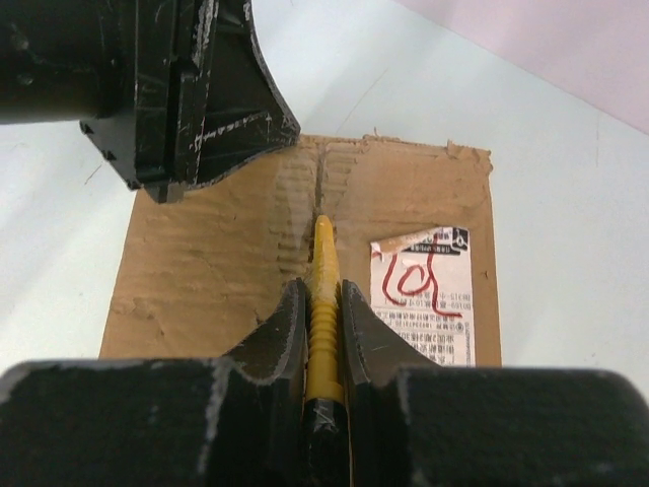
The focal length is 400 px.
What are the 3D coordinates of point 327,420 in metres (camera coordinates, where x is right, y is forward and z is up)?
(0.000, 0.087, -0.038)

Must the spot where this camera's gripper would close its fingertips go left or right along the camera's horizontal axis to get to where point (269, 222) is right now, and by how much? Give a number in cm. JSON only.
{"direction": "left", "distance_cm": 2.9}

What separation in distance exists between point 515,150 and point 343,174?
0.308 meters

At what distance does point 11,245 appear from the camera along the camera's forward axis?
1.252 ft

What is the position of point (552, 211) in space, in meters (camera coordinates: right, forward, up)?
(0.237, 0.418, 0.037)

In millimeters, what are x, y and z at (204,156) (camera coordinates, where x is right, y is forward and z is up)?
(-53, 168, 38)

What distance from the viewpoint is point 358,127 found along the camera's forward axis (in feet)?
1.435

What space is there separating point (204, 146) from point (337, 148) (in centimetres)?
7.9

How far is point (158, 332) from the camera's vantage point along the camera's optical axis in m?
0.183

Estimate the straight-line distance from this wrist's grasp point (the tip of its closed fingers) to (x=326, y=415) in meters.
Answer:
0.065

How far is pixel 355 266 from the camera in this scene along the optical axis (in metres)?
0.199

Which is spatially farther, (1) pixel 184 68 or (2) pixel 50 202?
(2) pixel 50 202

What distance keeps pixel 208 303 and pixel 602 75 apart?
47.2cm

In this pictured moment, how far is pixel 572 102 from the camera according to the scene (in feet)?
1.504

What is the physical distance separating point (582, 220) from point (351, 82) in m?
0.294

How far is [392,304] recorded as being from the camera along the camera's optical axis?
194 mm

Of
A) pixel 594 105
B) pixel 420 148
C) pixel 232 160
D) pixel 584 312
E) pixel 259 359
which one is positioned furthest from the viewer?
pixel 594 105

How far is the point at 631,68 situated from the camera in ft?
1.318

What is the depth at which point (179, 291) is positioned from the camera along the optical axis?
0.621ft

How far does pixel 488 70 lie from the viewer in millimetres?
467

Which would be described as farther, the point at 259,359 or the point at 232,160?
the point at 232,160

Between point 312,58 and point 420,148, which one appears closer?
point 420,148

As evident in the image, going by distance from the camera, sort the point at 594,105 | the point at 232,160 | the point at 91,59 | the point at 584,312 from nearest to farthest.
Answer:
1. the point at 91,59
2. the point at 232,160
3. the point at 584,312
4. the point at 594,105

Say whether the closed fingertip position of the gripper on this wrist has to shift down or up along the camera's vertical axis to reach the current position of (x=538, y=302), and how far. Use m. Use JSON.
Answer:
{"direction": "down", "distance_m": 0.039}

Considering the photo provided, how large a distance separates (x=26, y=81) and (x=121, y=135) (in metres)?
0.030

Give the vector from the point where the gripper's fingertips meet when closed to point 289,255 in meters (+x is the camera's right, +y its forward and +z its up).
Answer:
(-0.019, 0.050, 0.012)
